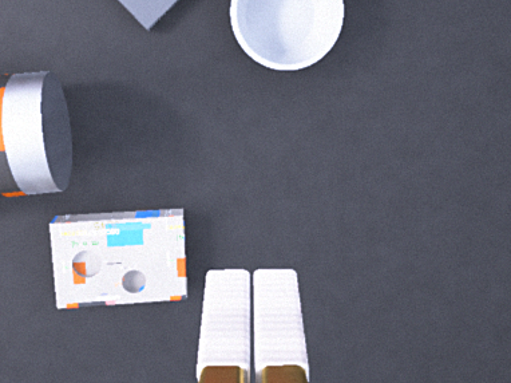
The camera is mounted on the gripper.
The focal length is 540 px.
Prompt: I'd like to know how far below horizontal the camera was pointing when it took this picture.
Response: 74 deg

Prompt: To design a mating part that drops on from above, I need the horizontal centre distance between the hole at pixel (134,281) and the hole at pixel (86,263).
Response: 25 millimetres

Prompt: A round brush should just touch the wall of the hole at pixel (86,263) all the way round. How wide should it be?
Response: 15 millimetres

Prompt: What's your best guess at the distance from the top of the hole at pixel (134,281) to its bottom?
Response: 5 millimetres

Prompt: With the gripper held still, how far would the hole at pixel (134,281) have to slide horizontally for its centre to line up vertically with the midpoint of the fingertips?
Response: 72 millimetres

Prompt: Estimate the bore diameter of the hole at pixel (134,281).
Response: 13 millimetres

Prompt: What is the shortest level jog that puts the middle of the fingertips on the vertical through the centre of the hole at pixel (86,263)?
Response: 81 millimetres

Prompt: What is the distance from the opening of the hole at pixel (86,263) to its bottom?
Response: 3 millimetres

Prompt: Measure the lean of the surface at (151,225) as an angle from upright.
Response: 88 deg

